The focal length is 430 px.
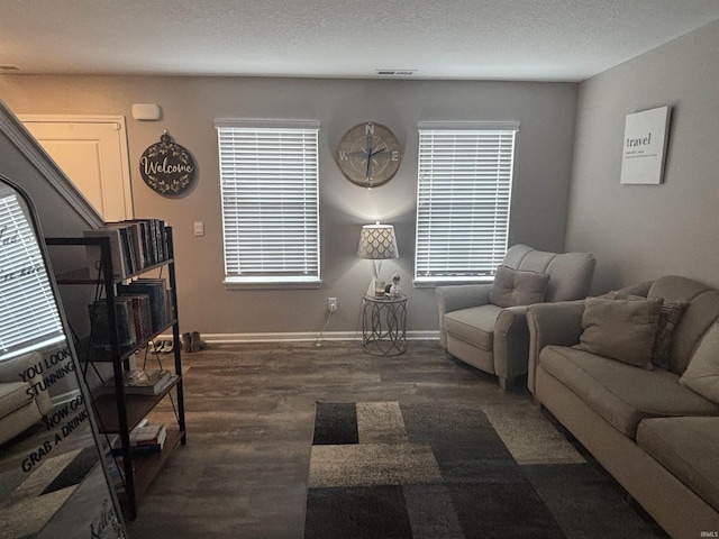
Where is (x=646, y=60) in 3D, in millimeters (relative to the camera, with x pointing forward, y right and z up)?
(3090, 2083, 1521)

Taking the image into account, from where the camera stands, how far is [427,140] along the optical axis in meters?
4.01

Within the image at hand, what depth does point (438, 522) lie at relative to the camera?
76.0 inches

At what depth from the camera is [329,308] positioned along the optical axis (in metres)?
4.22

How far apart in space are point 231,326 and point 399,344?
5.46ft

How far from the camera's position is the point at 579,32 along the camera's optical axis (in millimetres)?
2670

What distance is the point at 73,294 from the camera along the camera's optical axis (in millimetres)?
2096

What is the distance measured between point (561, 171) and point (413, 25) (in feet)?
7.60

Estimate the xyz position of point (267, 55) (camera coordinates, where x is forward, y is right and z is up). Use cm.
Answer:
(317, -68, 159)

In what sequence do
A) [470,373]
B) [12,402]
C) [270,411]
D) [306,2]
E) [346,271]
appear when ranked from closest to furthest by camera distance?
1. [12,402]
2. [306,2]
3. [270,411]
4. [470,373]
5. [346,271]

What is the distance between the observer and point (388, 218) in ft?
13.5

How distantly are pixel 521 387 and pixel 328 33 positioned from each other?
2.86 m

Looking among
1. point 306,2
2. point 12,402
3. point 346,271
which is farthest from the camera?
point 346,271

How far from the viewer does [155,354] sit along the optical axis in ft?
12.9

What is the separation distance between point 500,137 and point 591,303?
6.50ft

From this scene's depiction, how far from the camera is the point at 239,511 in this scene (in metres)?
2.02

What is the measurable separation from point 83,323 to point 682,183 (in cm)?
367

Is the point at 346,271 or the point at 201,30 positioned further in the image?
the point at 346,271

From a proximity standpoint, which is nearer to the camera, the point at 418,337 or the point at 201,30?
the point at 201,30

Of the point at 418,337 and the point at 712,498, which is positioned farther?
the point at 418,337

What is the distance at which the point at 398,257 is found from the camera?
13.5 ft

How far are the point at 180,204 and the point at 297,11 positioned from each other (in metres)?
2.25

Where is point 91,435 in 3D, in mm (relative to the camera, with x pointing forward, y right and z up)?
(1691, -1064, -658)
